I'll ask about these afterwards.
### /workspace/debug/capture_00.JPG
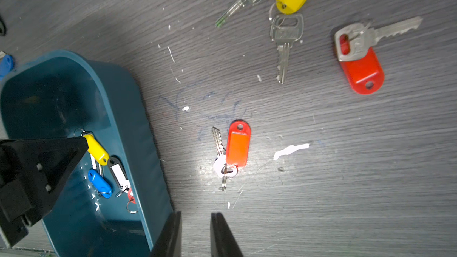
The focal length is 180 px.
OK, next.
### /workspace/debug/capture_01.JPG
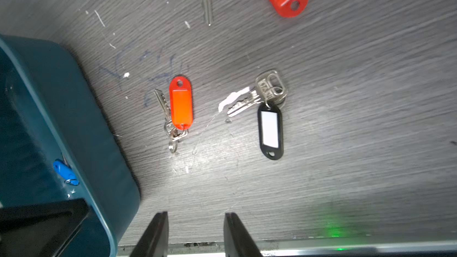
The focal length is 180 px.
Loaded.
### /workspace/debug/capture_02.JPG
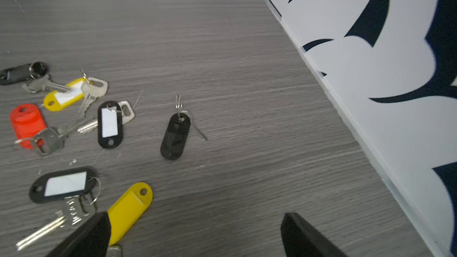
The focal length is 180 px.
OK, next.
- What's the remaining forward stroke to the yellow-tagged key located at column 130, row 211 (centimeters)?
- 3.7 cm
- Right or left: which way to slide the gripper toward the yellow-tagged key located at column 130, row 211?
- Left
